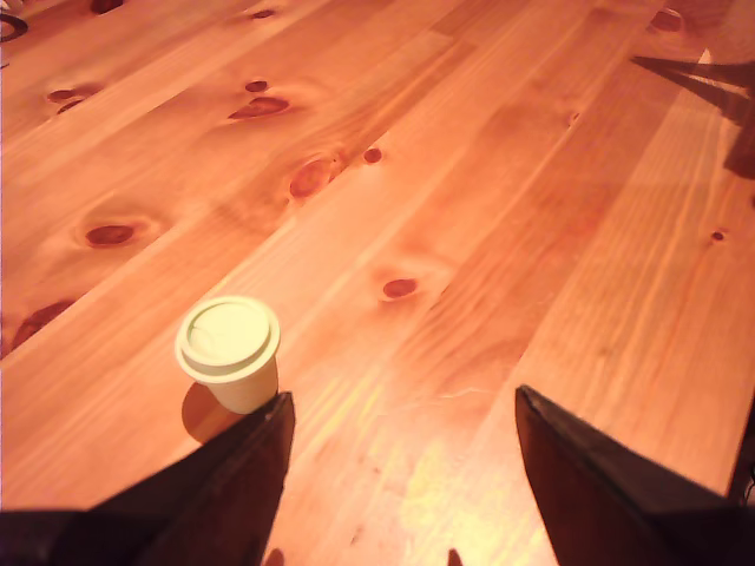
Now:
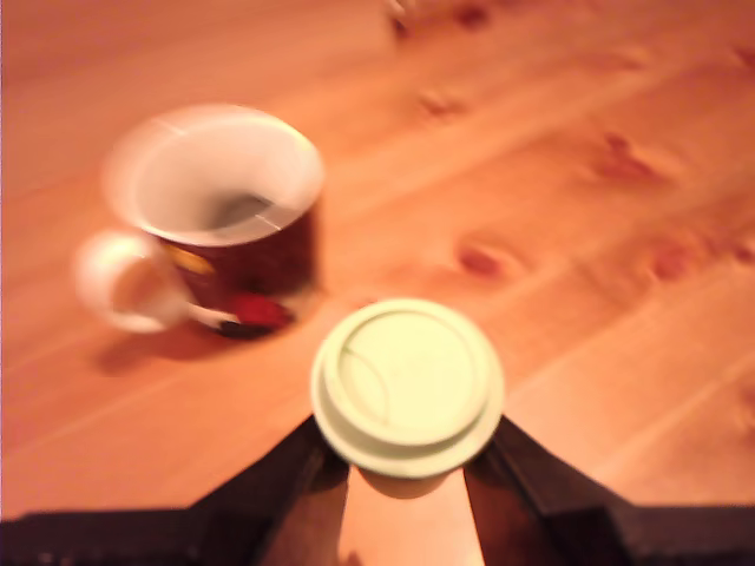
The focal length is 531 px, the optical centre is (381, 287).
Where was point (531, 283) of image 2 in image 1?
[167, 238]
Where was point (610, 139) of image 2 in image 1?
[248, 84]
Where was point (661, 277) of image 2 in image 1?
[297, 196]
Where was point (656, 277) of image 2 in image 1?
[293, 197]
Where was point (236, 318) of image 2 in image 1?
out of view
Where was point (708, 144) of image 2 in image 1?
[339, 68]
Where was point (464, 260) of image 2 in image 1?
[91, 236]
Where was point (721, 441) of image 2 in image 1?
[355, 323]
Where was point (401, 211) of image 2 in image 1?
[19, 207]
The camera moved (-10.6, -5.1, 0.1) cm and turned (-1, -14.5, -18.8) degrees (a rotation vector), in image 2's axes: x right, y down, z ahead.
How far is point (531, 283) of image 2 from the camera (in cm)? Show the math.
Same point in image 1: (167, 238)
Lens distortion: small
With the camera's turn undone = (167, 238) rotated by (1, 14.5, 18.8) degrees = (335, 191)
Shift in x = 335 − 531 = -196 px
Pixels from centre = 335 − 381 = -46 px
Depth = (focal length × move right − pixels from centre × move ahead) / shift = (531 × (-10.6) − (-46) × 0.1) / (-196) = (-5628.6 − (-4.6)) / (-196) = -5624 / (-196) = 28.7 cm
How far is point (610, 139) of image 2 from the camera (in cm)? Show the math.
Same point in image 1: (248, 84)
Lens distortion: small
With the camera's turn undone = (248, 84) rotated by (1, 14.5, 18.8) degrees = (455, 66)
Shift in x = 455 − 610 = -155 px
Pixels from centre = 455 − 381 = 74 px
Depth = (focal length × move right − pixels from centre × move ahead) / shift = (531 × (-10.6) − 74 × 0.1) / (-155) = (-5628.6 − 7.4) / (-155) = -5636 / (-155) = 36.4 cm
